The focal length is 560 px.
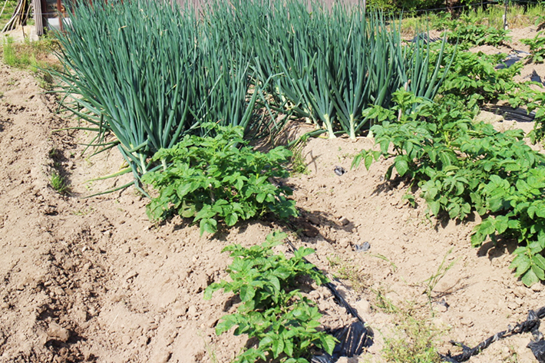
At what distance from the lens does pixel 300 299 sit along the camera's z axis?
2.34m

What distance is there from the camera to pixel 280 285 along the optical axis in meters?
2.32

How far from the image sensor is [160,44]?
3.92 metres

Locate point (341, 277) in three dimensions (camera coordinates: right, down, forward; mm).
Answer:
(339, 468, 2753)

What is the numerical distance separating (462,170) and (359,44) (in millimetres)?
1472

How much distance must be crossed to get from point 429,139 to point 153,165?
5.99 feet

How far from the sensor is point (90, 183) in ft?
12.9

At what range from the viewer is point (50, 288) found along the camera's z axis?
8.93ft

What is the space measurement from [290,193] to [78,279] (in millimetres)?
1171

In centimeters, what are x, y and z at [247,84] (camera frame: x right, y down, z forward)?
(-19, -72, 416)

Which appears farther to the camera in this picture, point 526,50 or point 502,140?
point 526,50

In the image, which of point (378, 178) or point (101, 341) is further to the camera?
point (378, 178)

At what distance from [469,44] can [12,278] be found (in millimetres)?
6060

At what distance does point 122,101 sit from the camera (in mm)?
3726

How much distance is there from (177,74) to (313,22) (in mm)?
1408

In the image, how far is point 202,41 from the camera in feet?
13.2

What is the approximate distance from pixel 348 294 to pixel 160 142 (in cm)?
168

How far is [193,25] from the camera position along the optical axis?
4773 mm

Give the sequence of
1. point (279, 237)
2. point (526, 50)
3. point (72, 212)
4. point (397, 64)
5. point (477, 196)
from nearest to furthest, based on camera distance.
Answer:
point (279, 237), point (477, 196), point (72, 212), point (397, 64), point (526, 50)

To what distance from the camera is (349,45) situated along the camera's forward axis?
4.24 meters

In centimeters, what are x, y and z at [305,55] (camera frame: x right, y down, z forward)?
(24, -94, 416)

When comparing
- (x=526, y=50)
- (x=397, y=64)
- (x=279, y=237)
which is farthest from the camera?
(x=526, y=50)

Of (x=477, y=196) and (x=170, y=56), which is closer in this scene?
(x=477, y=196)
